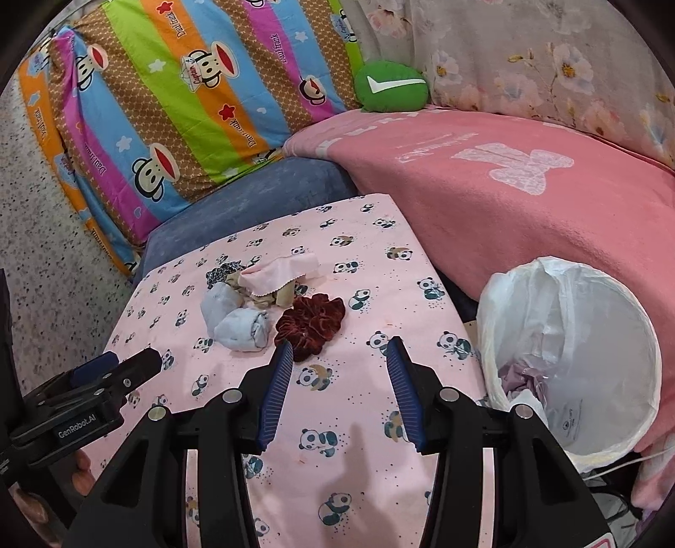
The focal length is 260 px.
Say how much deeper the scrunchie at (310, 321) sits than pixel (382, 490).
Around 11.0 centimeters.

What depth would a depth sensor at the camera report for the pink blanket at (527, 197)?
Around 30.3 centimeters.

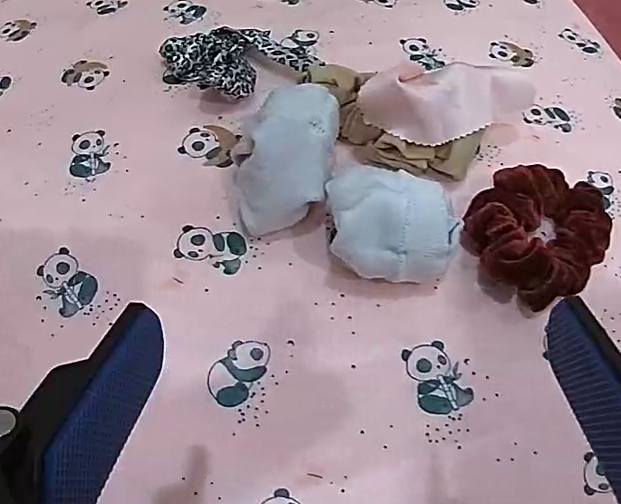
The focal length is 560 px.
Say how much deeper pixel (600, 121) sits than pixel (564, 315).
Around 22.4 centimeters.

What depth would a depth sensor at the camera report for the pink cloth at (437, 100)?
Around 26.1 centimeters.

